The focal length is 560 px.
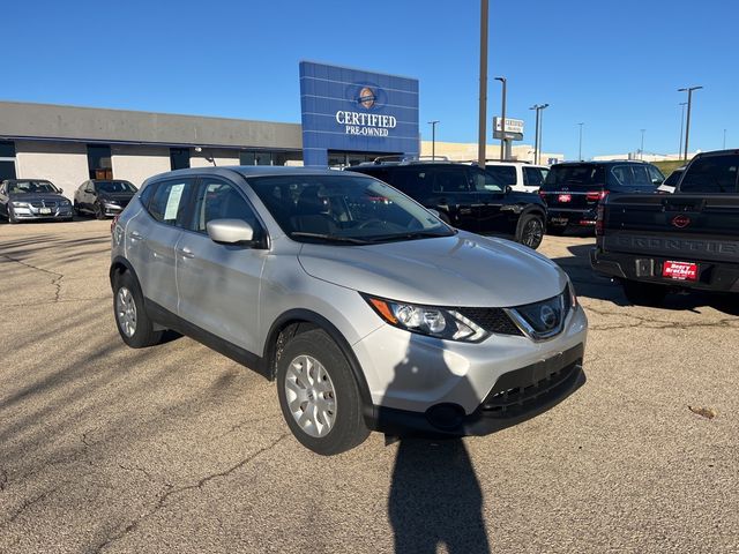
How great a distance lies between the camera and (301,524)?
8.38 ft

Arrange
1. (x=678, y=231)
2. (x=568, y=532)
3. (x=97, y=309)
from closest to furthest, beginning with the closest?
(x=568, y=532) < (x=678, y=231) < (x=97, y=309)

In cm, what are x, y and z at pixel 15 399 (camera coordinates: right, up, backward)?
(-252, -87, -396)

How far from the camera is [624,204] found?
18.4 ft

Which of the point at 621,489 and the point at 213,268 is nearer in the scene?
the point at 621,489

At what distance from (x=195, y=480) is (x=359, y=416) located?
95 centimetres

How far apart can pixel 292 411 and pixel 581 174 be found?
11436 mm

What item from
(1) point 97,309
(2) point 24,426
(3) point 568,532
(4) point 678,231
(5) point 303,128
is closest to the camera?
(3) point 568,532

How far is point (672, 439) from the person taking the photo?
327 cm

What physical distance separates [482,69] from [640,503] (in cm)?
1297

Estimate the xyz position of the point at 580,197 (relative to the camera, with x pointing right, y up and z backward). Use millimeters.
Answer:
(4767, 1789, -12578)

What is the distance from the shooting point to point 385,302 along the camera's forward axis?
2.73 meters

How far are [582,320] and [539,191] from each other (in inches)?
426

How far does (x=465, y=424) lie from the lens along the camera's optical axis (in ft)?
8.73

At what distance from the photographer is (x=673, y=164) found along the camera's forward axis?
255 ft

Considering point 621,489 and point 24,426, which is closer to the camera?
point 621,489

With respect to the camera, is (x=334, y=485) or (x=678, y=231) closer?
(x=334, y=485)

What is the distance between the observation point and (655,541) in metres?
2.38

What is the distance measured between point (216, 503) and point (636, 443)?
2.36 metres

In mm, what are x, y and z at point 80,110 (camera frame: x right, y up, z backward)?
(-13681, 7892, -26297)

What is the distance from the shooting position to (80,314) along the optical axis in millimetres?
6344

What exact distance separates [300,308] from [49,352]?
10.6 feet

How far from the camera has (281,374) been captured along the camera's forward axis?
323 centimetres
